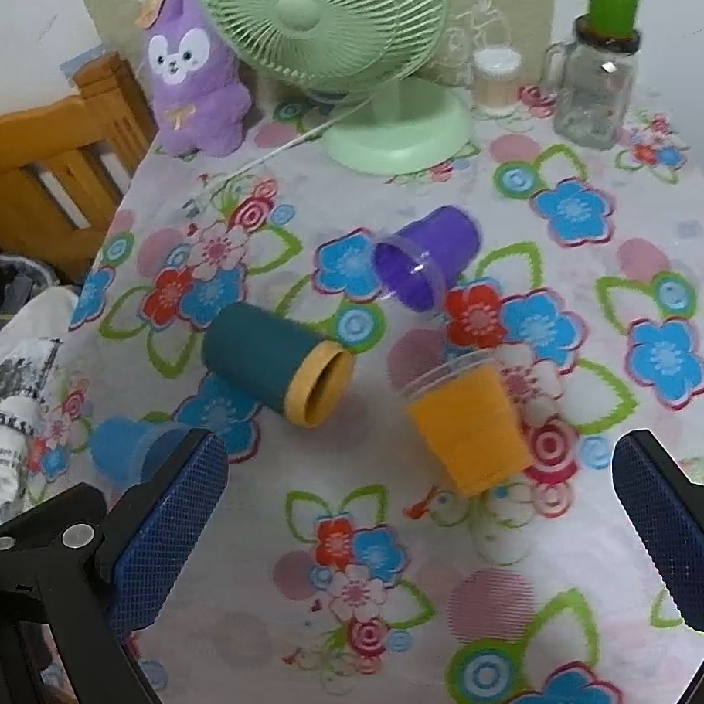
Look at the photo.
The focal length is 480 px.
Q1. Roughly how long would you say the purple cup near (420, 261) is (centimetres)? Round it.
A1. 9 cm

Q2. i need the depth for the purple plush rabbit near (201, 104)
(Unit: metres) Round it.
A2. 0.48 m

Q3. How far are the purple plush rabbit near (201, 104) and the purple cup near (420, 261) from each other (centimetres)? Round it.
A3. 36 cm

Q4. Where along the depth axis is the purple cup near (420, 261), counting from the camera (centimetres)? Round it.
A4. 34 cm

